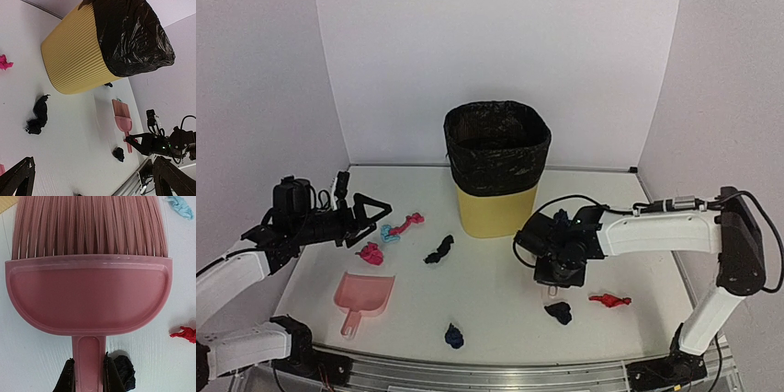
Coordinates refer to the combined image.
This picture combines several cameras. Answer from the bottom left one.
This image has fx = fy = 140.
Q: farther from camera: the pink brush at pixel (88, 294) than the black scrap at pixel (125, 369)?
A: No.
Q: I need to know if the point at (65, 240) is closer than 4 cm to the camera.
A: No.
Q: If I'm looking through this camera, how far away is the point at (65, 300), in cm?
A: 8.7 cm.
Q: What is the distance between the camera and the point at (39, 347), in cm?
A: 15.9 cm.
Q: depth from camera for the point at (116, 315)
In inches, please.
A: 3.4 in.
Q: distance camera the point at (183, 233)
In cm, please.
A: 16.2 cm.
